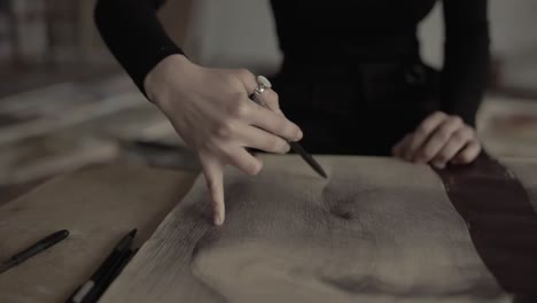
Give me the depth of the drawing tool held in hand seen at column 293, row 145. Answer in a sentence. Measured from the camera, the drawing tool held in hand seen at column 293, row 145 is 78.3 cm away.
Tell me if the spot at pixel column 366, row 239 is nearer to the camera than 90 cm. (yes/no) yes
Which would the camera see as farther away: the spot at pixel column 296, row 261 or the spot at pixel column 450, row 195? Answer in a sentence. Given the spot at pixel column 296, row 261 and the spot at pixel column 450, row 195, the farther one from the lens is the spot at pixel column 450, row 195.
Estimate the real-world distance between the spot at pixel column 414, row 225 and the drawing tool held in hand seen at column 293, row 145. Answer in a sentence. Going straight from the spot at pixel column 414, row 225 to the drawing tool held in hand seen at column 293, row 145 covers 15.4 cm.
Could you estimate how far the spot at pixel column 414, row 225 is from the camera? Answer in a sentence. The camera is separated from the spot at pixel column 414, row 225 by 70.8 cm.
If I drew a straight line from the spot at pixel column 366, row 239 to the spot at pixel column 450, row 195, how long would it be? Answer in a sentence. The spot at pixel column 366, row 239 and the spot at pixel column 450, row 195 sit about 13.6 cm from each other.
